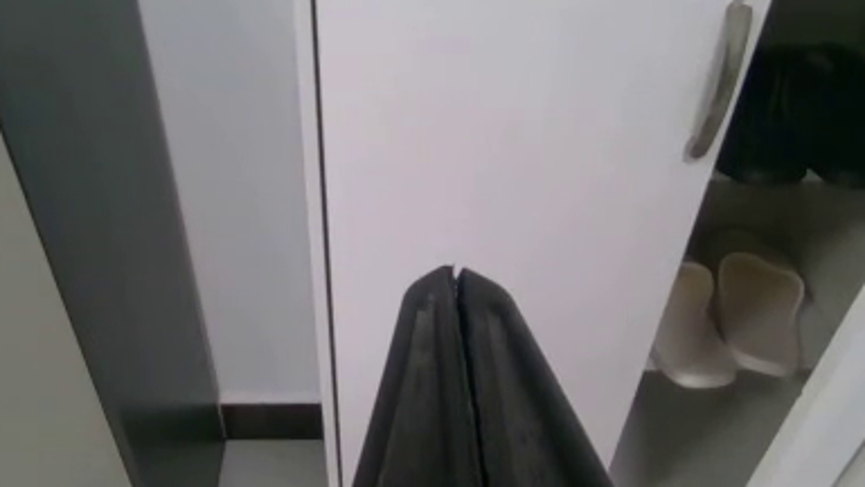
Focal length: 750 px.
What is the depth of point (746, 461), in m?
0.862
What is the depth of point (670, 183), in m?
0.468
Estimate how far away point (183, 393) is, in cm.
82.2
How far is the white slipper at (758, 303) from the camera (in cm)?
76.7
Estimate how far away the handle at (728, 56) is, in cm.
40.7
